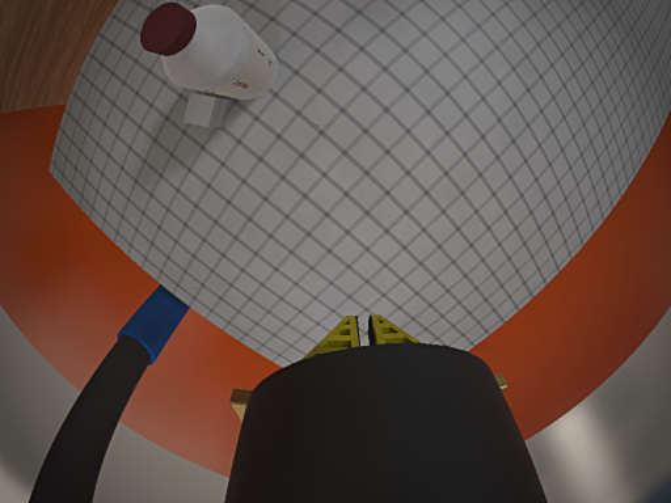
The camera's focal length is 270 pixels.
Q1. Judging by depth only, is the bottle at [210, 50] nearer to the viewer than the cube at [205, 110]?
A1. yes

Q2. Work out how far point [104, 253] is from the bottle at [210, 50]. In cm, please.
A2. About 171.0 cm, straight-line.

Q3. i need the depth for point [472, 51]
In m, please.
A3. I'd say 0.201 m.

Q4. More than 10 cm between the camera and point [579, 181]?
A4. yes

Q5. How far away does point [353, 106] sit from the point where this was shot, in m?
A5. Around 0.236 m.

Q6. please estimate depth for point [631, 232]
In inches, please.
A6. I'd say 42.6 in.

